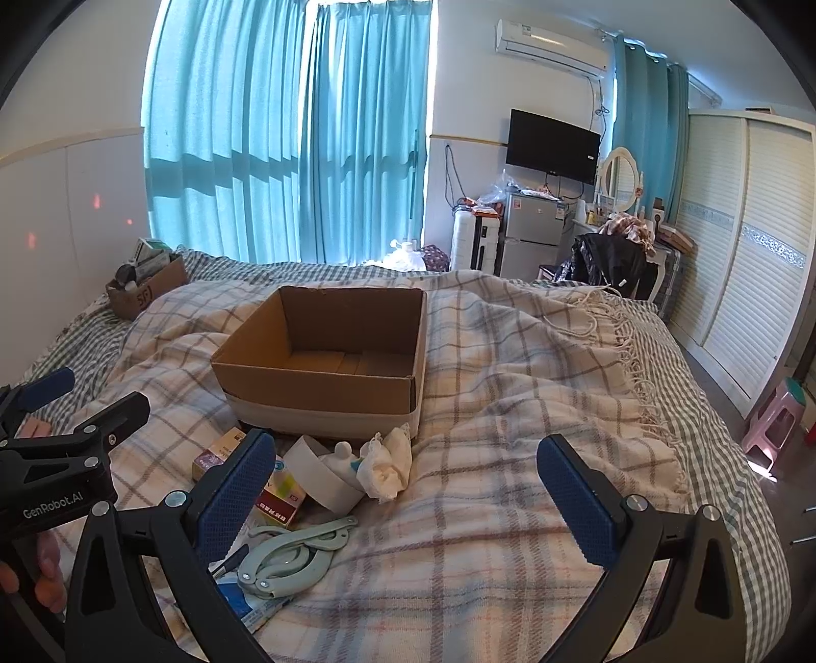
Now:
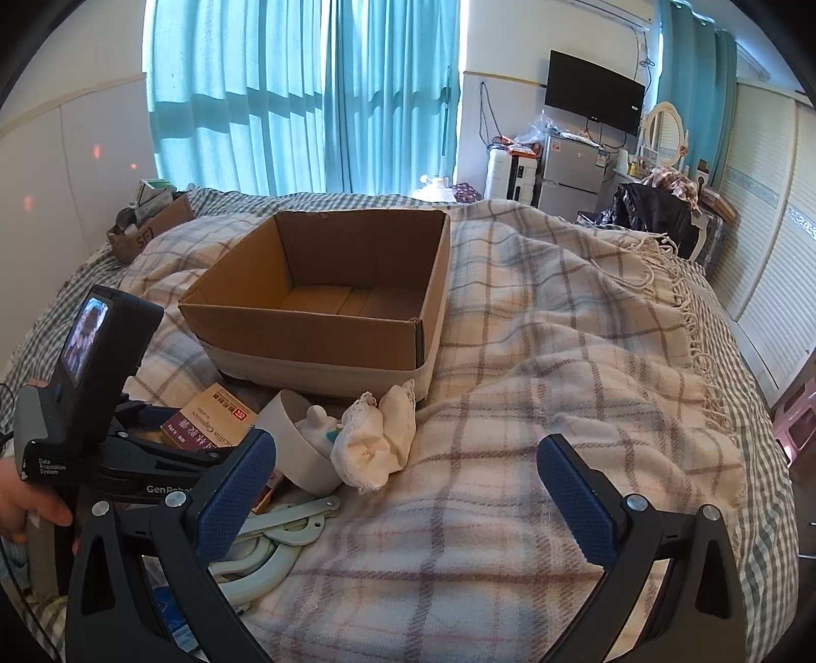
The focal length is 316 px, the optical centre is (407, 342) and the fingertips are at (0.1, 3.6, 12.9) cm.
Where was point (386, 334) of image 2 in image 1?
[386, 388]
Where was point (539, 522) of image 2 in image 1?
[509, 505]
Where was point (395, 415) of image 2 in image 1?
[397, 449]
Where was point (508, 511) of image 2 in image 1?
[486, 501]
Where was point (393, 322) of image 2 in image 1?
[392, 379]
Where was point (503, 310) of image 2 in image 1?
[471, 365]
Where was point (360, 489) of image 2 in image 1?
[380, 500]
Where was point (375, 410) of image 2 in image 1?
[383, 446]
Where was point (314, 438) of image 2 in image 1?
[341, 467]
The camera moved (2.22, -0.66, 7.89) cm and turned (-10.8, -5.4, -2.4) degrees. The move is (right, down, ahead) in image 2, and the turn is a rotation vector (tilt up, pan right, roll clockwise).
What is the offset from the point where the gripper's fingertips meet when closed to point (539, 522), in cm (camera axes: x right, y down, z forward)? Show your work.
Same point in image 1: (509, 505)
Lens distortion: noticeable, but triangulation still works here
Corrected for the turn = (509, 505) rotated by (10.8, 5.4, 2.4) degrees = (528, 444)
Parallax in y = 444 - 522 = -78 px
Pixels from centre = 444 - 342 = 102 px
Depth = (focal length × move down - pixels from centre × move ahead) / parallax = (316 × (-0.66) - 102 × 7.89) / (-78) = (-208.56 - 804.78) / (-78) = -1013.34 / (-78) = 13.0 cm
Right of the camera ≈ 6.7 cm
Down from the camera ≈ 9.1 cm
From the fingertips = (right, down, depth) - fingertips = (6.7, 9.1, 13.0) - (0.1, 3.6, 12.9) = (6.6, 5.5, 0.1) cm
Between the fingers? no
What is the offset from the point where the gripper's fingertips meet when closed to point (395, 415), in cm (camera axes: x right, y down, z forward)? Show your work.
Same point in image 1: (397, 449)
Lens distortion: too large to triangulate
Depth by eye ≈ 20.3 cm
Right of the camera = (x - centre x) × depth / focal length = (395 - 407) × 20.3 / 316 = -0.8 cm
Down from the camera = (y - centre y) × depth / focal length = (415 - 342) × 20.3 / 316 = 4.7 cm
From the fingertips = (right, down, depth) - fingertips = (-0.8, 4.7, 20.3) - (0.1, 3.6, 12.9) = (-0.9, 1.1, 7.4) cm
Between the fingers? no
